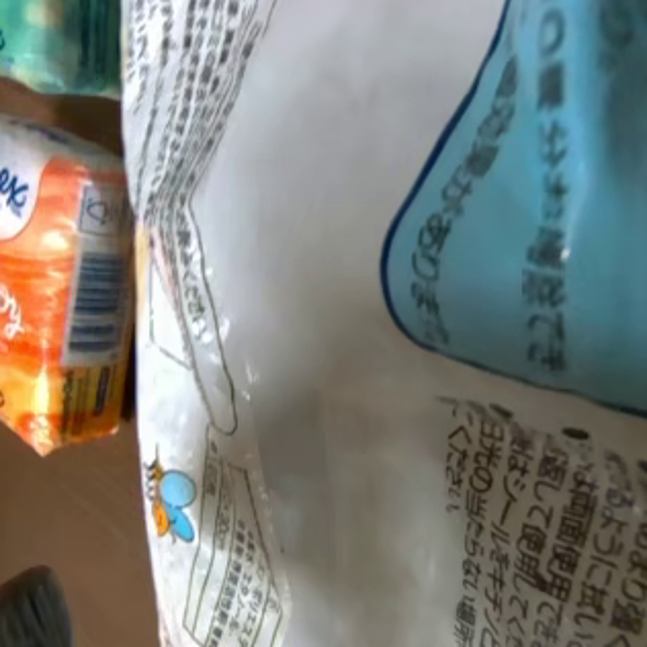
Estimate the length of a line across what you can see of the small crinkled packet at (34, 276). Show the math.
True size ≈ 7.6 cm
Edges: (27, 440), (42, 127)
Size in the image = √((42 - 27)² + (440 - 127)²) = 313 px
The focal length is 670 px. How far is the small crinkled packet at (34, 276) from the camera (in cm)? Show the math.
Distance from the camera = focal length · true size / size in the image = 670 · 7.6 / 313 = 16.3 cm
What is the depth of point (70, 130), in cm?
18.1
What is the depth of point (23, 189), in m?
0.15
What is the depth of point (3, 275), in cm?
16.0
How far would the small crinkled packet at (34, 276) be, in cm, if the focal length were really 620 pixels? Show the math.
Distance from the camera = focal length · true size / size in the image = 620 · 7.6 / 313 = 15.1 cm
